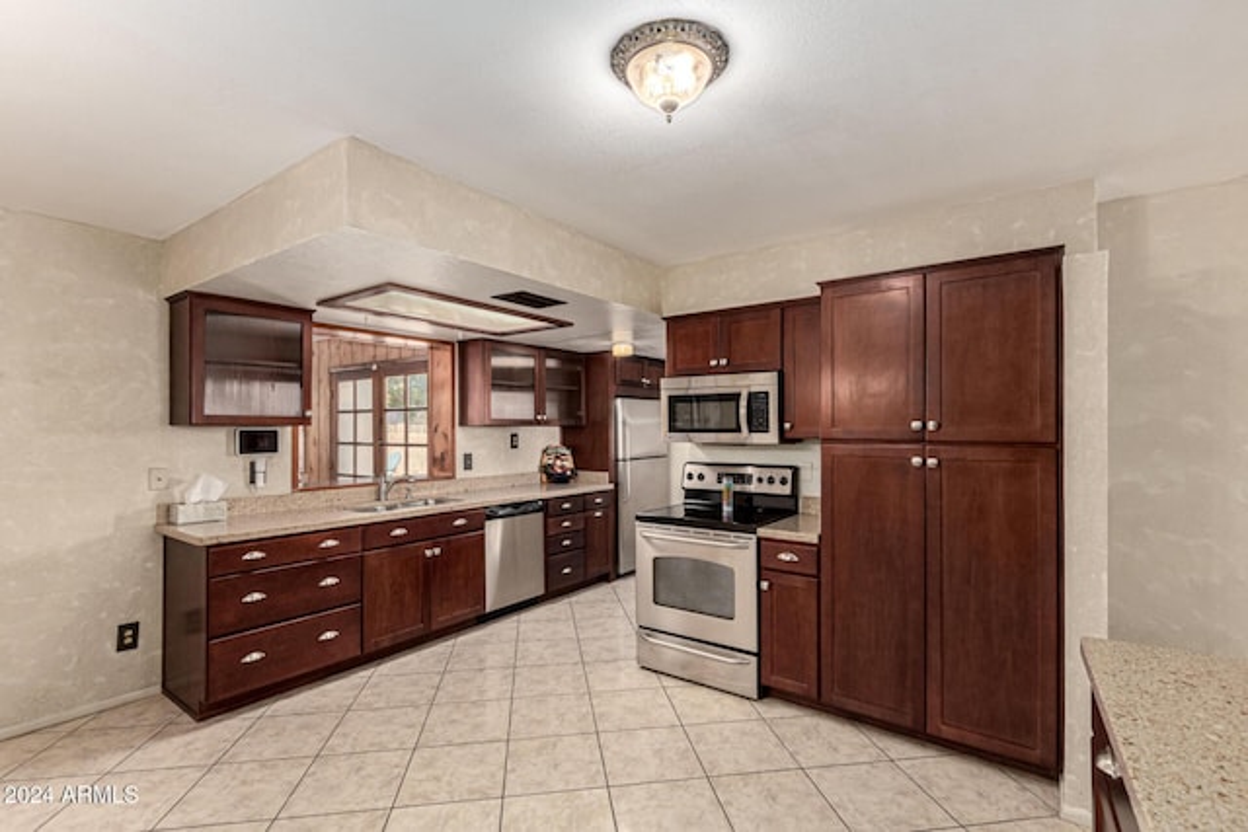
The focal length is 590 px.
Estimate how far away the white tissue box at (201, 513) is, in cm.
316.8
